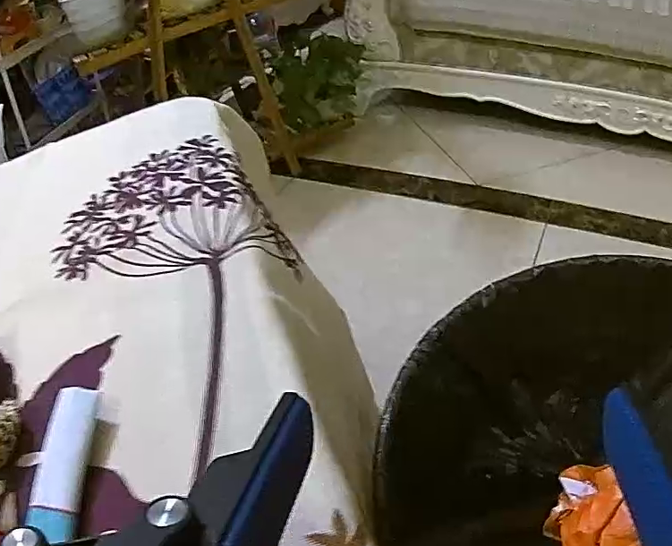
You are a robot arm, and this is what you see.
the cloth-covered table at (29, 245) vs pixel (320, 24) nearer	The cloth-covered table at (29, 245).
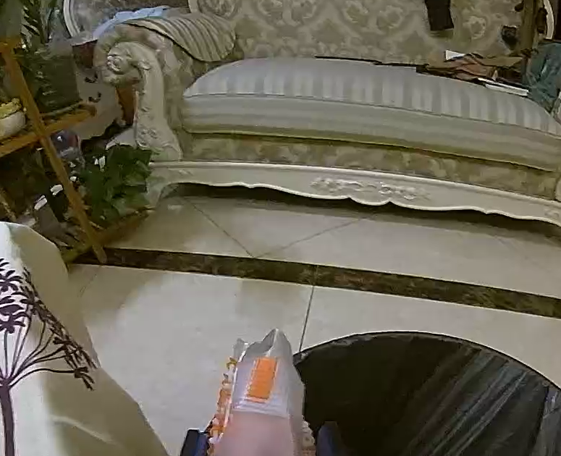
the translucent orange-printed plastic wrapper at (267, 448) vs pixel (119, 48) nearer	The translucent orange-printed plastic wrapper at (267, 448).
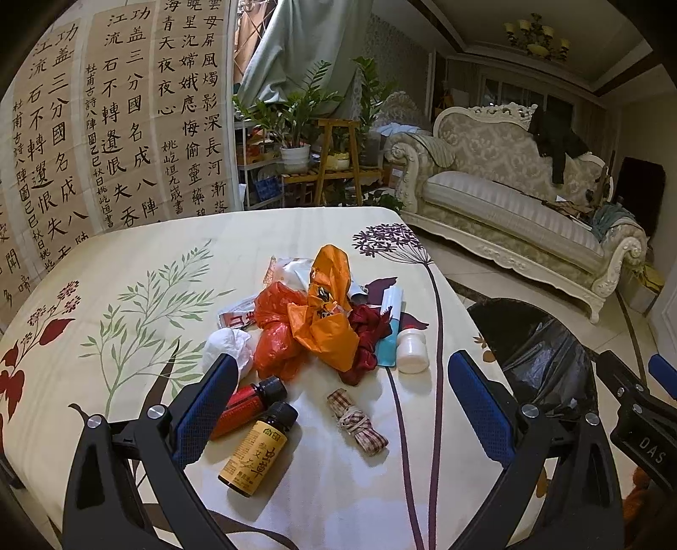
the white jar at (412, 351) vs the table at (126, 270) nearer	The white jar.
